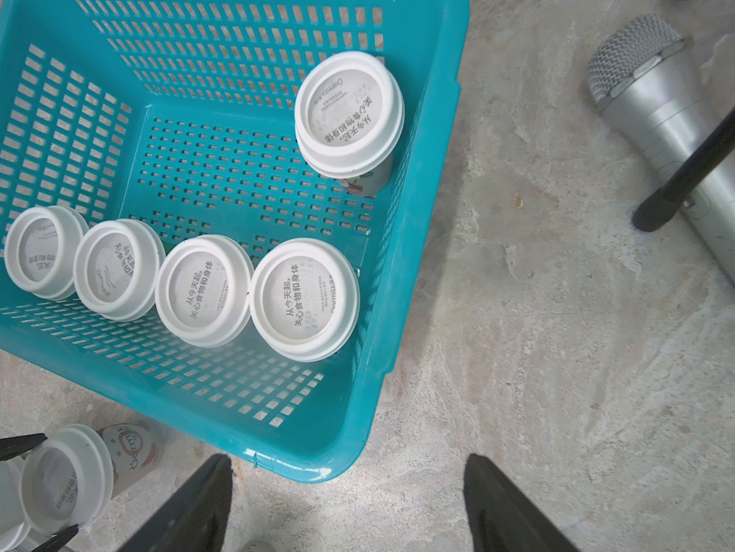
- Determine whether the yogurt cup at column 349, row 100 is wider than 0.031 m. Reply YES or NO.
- YES
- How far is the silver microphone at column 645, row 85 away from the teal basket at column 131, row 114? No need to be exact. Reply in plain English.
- The Euclidean distance from the silver microphone at column 645, row 85 to the teal basket at column 131, row 114 measures 0.44 m.
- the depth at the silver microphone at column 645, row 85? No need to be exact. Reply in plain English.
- Looking through the camera, the silver microphone at column 645, row 85 is about 0.19 m away.
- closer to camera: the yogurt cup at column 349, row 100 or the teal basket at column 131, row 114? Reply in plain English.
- Comparing the yogurt cup at column 349, row 100 and the teal basket at column 131, row 114, the smaller distance from the camera belongs to the yogurt cup.
